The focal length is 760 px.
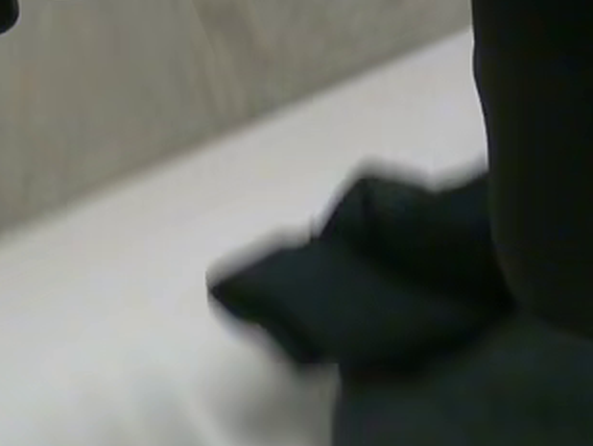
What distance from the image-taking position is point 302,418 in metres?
0.399

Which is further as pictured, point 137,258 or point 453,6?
point 453,6

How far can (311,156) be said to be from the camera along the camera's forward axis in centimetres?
64.3

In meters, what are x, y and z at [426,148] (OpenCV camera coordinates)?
(0.098, -0.057, 0.600)

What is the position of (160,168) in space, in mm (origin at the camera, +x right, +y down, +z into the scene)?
(-129, -52, 701)

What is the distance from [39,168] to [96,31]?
5.21 inches

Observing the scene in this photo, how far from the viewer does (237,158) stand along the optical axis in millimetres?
676

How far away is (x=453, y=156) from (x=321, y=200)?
0.102 m

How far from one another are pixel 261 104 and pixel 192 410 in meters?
0.387

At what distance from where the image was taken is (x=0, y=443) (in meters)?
0.426

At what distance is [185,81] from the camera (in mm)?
696

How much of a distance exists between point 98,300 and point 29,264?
0.110 meters

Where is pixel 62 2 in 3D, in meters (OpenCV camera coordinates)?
(-0.202, -0.190, 0.626)

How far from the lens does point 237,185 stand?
2.071 ft

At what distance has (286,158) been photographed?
0.652 meters

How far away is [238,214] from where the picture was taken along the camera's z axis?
1.928 feet

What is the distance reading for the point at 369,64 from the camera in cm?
77.7

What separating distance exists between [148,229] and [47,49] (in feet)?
0.610

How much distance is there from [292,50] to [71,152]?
235 millimetres
